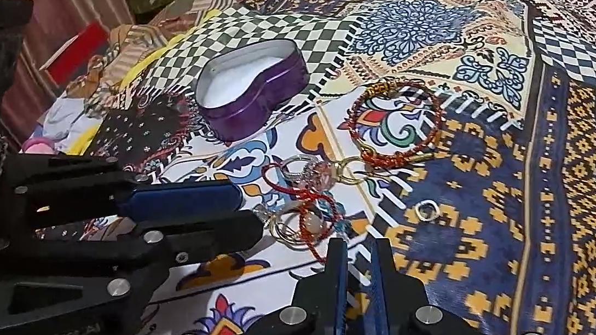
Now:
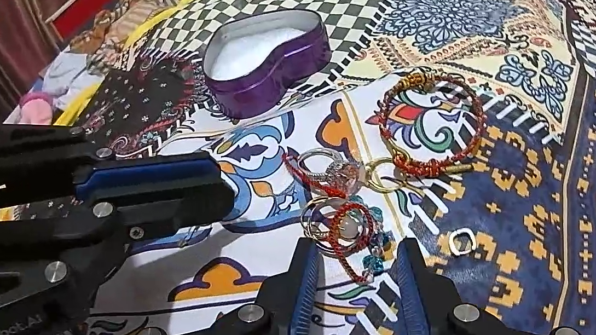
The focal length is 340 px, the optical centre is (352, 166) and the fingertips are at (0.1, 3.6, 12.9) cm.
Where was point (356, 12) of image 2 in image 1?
[329, 36]
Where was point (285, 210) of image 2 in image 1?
[272, 206]
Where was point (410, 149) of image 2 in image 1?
[377, 146]
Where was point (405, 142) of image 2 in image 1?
[372, 141]
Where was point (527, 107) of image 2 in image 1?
[484, 99]
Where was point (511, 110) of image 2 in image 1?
[469, 104]
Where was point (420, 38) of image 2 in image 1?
[387, 53]
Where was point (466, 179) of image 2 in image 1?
[428, 165]
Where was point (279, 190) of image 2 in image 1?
[266, 190]
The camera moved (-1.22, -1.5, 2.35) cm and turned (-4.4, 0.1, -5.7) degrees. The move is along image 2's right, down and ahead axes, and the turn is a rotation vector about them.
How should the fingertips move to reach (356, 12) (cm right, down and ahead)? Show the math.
Same point in image 1: (329, 36)
Lens distortion: small
With the camera's turn undone = (329, 36) rotated by (4.4, -0.1, 5.7) degrees = (342, 3)
Shift in x = 342 - 356 = -14 px
Pixels from centre = 342 - 352 = -10 px
Depth = (focal length · move right - pixels from centre · move ahead) / shift = (340 · (-1.22) - (-10) · 2.35) / (-14) = (-414.8 - (-23.5)) / (-14) = -391.3 / (-14) = 27.9 cm
Right of the camera ≈ 0.4 cm
Down from the camera ≈ -13.7 cm
Offset = (right, down, depth) - fingertips = (0.4, -13.7, 27.9) - (0.1, 3.6, 12.9) = (0.3, -17.3, 15.0) cm
Between the fingers? no
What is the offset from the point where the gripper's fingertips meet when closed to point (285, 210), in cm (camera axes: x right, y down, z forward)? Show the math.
Same point in image 1: (272, 206)
Lens distortion: small
With the camera's turn undone = (272, 206) rotated by (4.4, -0.1, 5.7) degrees = (270, 172)
Shift in y = 172 - 210 = -38 px
Pixels from centre = 172 - 166 = 6 px
Depth = (focal length · move down - pixels from centre · move ahead) / shift = (340 · (-1.5) - 6 · 2.35) / (-38) = (-510 - 14.1) / (-38) = -524.1 / (-38) = 13.8 cm
Right of the camera = (x - centre x) · depth / focal length = (285 - 352) · 13.8 / 340 = -2.7 cm
Down from the camera = (y - centre y) · depth / focal length = (210 - 166) · 13.8 / 340 = 1.8 cm
Offset = (right, down, depth) - fingertips = (-2.7, 1.8, 13.8) - (0.1, 3.6, 12.9) = (-2.8, -1.8, 0.9) cm
Between the fingers? maybe
